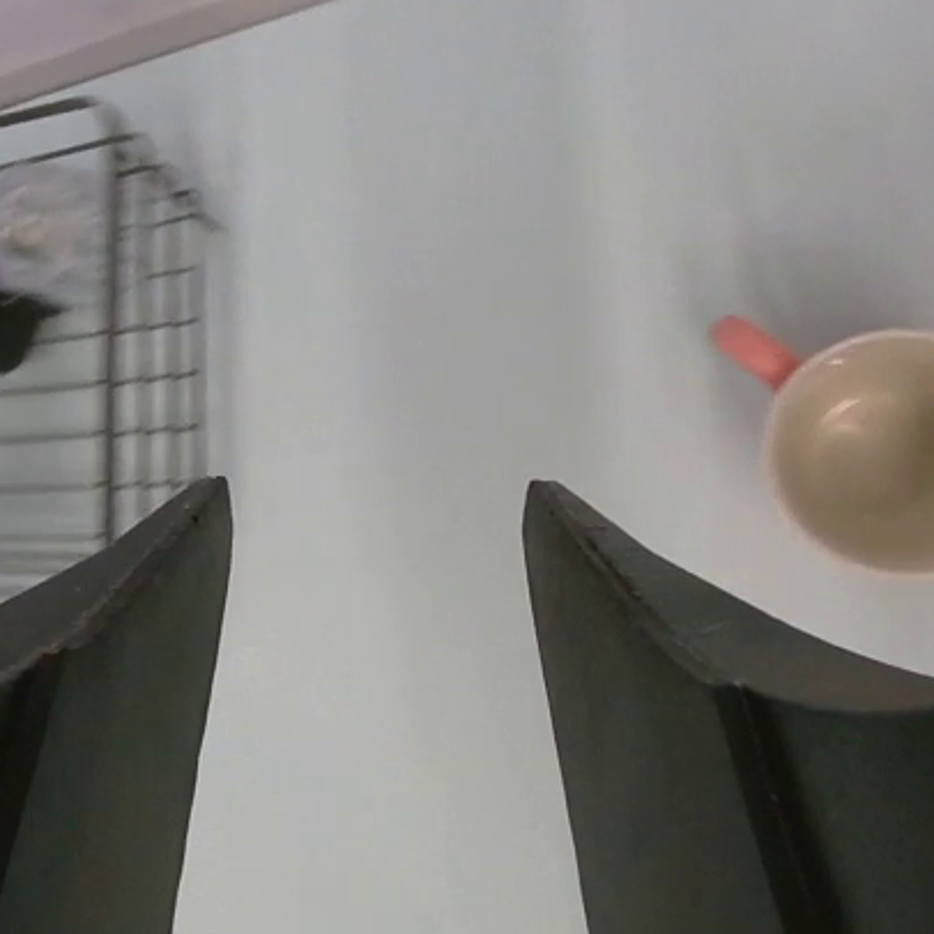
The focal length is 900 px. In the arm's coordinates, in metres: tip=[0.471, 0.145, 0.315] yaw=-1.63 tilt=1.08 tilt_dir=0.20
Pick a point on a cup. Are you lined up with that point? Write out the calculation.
Cup: pixel (907, 447)
Where the gripper would land if lowered straight down: (658, 507)
Error right in the picture ≈ 0.102 m
Error up in the picture ≈ 0.023 m
Picture right, in the arm's axes = (cos(yaw), sin(yaw)) = (cos(-1.63), sin(-1.63)) = (-0.059, -0.998)
Picture up, in the arm's axes = (-sin(yaw), cos(yaw)) = (0.998, -0.059)
Move = error right × picture right + error up × picture up = 0.102 × (-0.059, -0.998) + 0.023 × (0.998, -0.059) = (0.017, -0.103) m
Goal = tip + move = (0.471, 0.145) + (0.017, -0.103) = (0.488, 0.042) m
Length of the move = √(0.017² + (-0.103)²) = 0.104 m
Lined up (within 0.02 m)? 0.104 ≥ 0.02, so no
